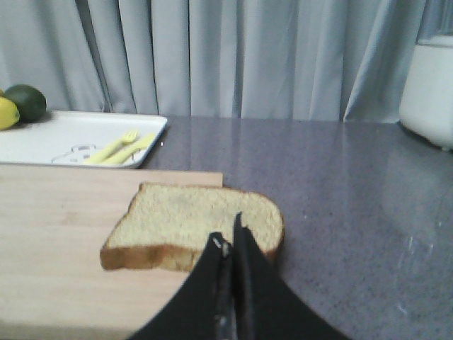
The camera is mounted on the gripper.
axial distance tip to the light wooden cutting board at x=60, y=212 = 0.200 m
the light wooden cutting board lateral displacement from the jaws = 0.162 m to the left
